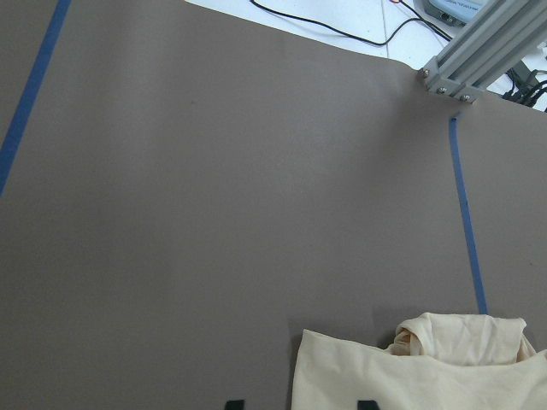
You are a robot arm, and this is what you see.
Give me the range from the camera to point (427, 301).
It's about 13.4 inches away.
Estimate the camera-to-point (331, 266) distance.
About 12.8 inches.
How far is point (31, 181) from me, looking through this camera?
Maybe 10.8 inches.
